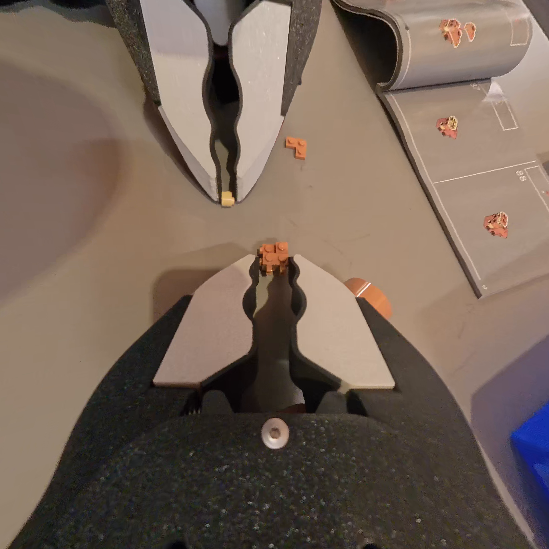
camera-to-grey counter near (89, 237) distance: 14 cm
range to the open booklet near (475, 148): 20 cm
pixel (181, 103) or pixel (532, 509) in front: pixel (181, 103)
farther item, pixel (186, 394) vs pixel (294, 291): pixel (294, 291)
